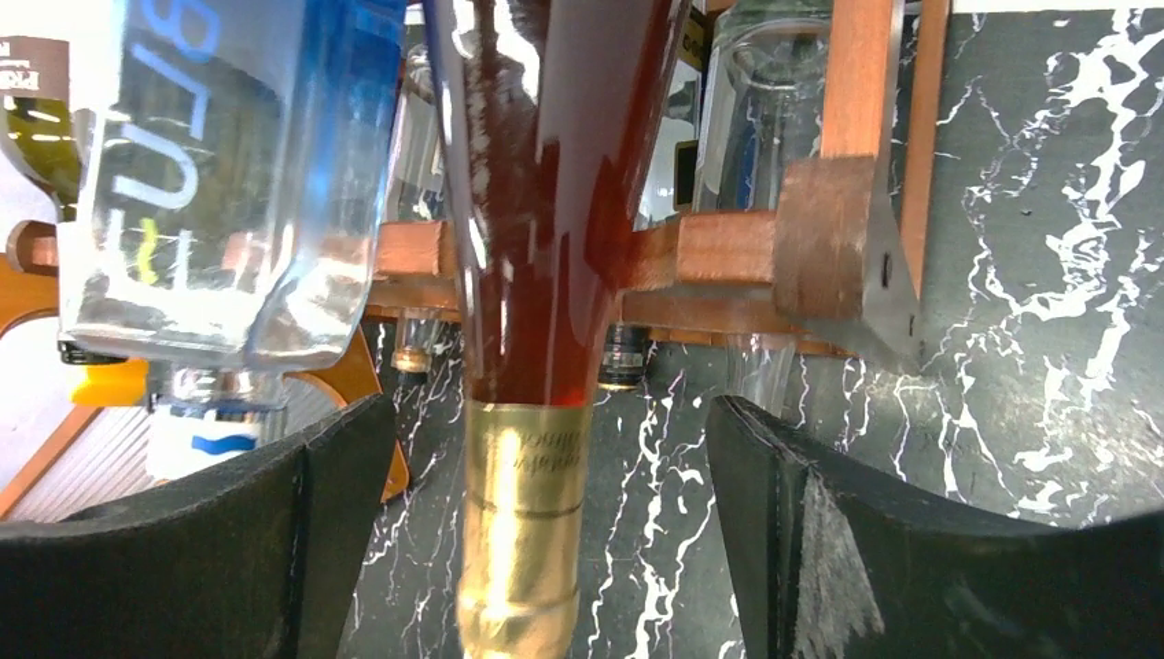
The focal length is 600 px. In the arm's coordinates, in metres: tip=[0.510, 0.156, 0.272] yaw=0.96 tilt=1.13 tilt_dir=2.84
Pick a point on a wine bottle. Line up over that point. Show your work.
Wine bottle: at (37, 140)
Going straight down, the gripper lands at: (551, 405)
Gap right in the image ≈ -0.262 m
Gap up in the image ≈ 0.129 m
Image right, in the arm's axes = (cos(yaw), sin(yaw)) = (cos(0.96), sin(0.96)) = (0.574, 0.819)
Image up, in the arm's axes = (-sin(yaw), cos(yaw)) = (-0.819, 0.574)
Move = gap right × image right + gap up × image up = -0.262 × (0.574, 0.819) + 0.129 × (-0.819, 0.574) = (-0.256, -0.141) m
New position = tip + move = (0.510, 0.156) + (-0.256, -0.141) = (0.254, 0.015) m
Distance to move = √((-0.256)² + (-0.141)²) = 0.292 m
Lined up before moving (within 0.02 m)? 0.292 ≥ 0.02, so no
